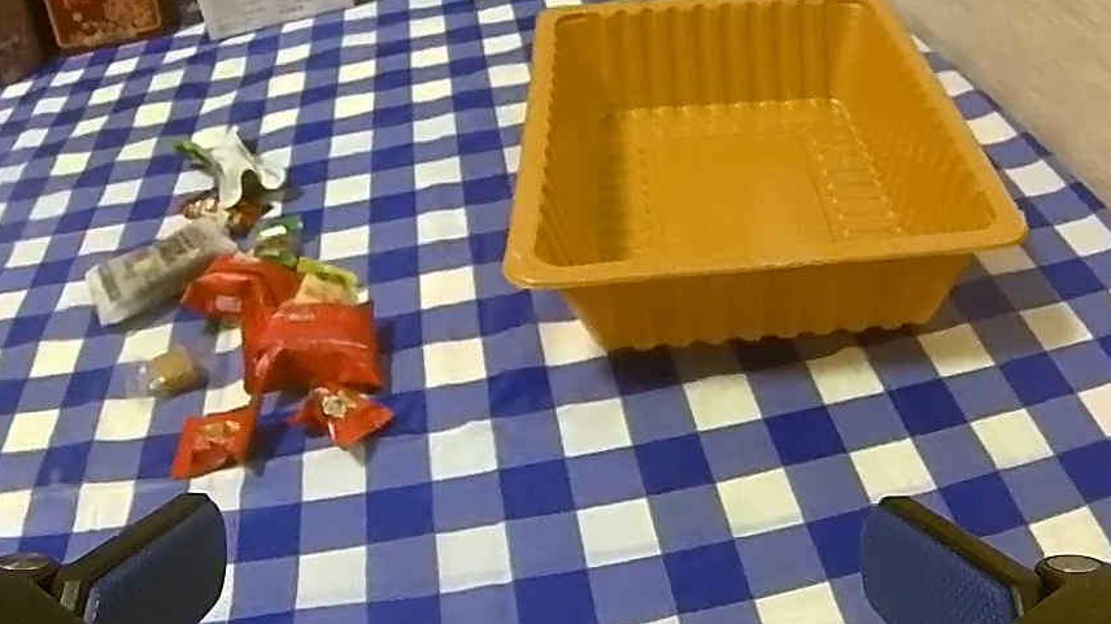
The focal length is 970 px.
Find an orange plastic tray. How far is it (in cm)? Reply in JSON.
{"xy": [737, 166], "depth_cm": 53.8}
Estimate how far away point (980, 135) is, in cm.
53.3
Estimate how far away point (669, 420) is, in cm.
39.3
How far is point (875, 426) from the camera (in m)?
0.375
